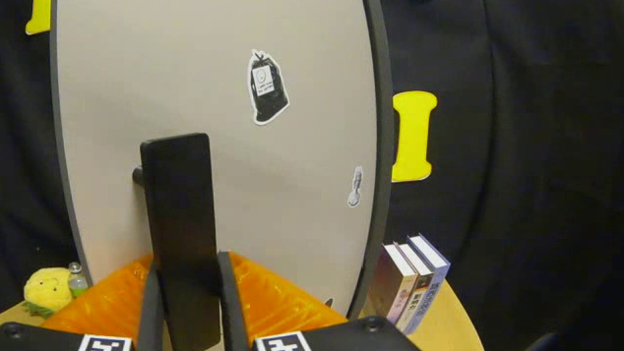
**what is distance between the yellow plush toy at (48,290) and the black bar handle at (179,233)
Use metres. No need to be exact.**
around 0.68 metres

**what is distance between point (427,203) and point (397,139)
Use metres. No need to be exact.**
around 0.25 metres

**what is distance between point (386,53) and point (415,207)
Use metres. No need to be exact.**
around 0.69 metres

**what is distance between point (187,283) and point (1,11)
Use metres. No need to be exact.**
around 1.16 metres

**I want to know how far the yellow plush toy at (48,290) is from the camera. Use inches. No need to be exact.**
around 19 inches

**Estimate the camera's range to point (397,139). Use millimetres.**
around 862 millimetres

